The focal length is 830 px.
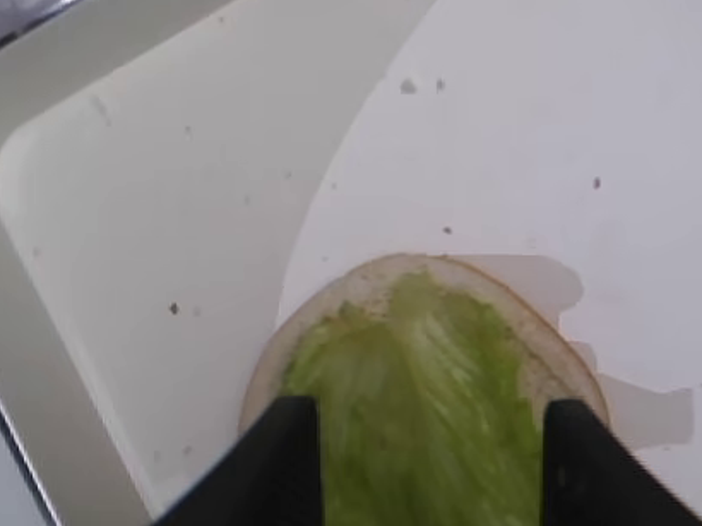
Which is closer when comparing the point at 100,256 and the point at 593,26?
the point at 593,26

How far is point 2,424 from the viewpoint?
0.212 m

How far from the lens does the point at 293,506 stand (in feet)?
0.336

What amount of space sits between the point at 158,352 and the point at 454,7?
0.120 meters

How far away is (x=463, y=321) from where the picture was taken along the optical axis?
197mm

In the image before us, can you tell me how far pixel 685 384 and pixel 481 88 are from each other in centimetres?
9.1

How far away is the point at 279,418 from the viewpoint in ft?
0.360

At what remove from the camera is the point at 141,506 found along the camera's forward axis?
0.229 m

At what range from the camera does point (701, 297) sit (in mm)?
203

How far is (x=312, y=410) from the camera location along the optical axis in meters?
0.114

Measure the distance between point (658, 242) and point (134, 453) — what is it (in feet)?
0.484

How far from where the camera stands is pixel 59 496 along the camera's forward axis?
212 millimetres

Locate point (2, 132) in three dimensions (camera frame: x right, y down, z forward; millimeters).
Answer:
(-94, -36, 238)

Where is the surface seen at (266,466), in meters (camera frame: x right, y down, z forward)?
(-0.009, 0.023, 0.097)

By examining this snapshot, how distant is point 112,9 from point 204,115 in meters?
0.035

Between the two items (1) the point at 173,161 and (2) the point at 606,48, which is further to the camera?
(1) the point at 173,161
